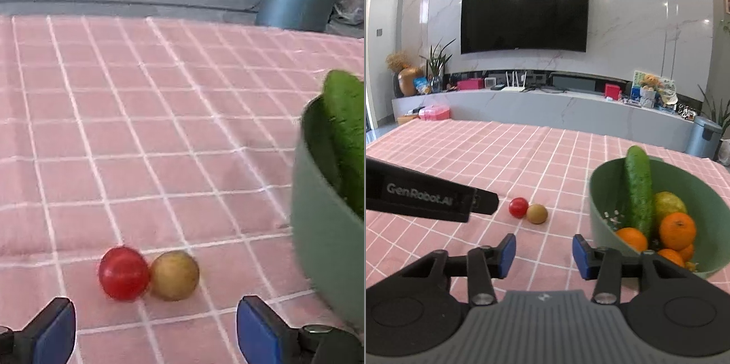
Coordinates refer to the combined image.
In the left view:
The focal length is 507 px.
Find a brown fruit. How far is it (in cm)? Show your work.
Location: (175, 274)
Edge pixels: (175, 250), (175, 301)
Span in pixels = 301 − 250 = 51 px
True span ≈ 2.6 cm
Depth = focal length × true span ÷ span in pixels = 507 × 2.6 ÷ 51 = 25.8 cm
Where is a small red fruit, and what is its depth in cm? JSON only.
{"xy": [124, 272], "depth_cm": 25.0}
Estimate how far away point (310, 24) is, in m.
1.557
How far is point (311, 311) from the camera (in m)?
0.273
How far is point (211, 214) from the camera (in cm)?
32.1
